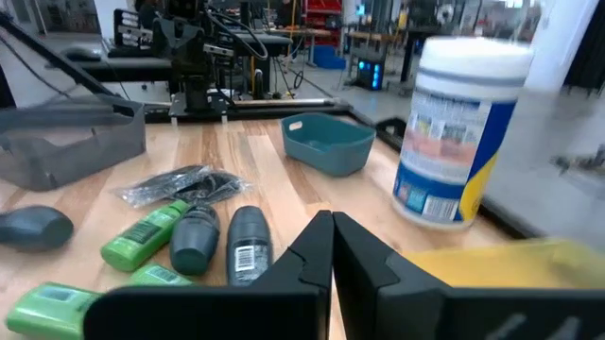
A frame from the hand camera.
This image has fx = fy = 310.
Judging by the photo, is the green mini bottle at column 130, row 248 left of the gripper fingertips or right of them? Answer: Left
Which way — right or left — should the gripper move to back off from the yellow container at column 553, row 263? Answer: Left
